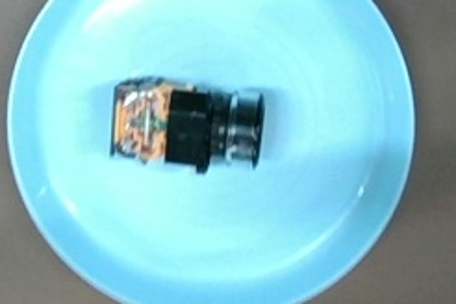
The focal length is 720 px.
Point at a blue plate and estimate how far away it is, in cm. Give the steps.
Position in the image: (228, 6)
Edge pixels: (30, 212), (390, 33)
Size in the image = sqrt((390 - 30)^2 + (212 - 33)^2) = 402 px
Physical size: about 18.5 cm
Depth = focal length * physical size / size in the image = 720 * 18.5 / 402 = 33.1 cm
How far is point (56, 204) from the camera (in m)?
0.345
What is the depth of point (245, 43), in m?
0.333
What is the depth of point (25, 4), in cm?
33.9
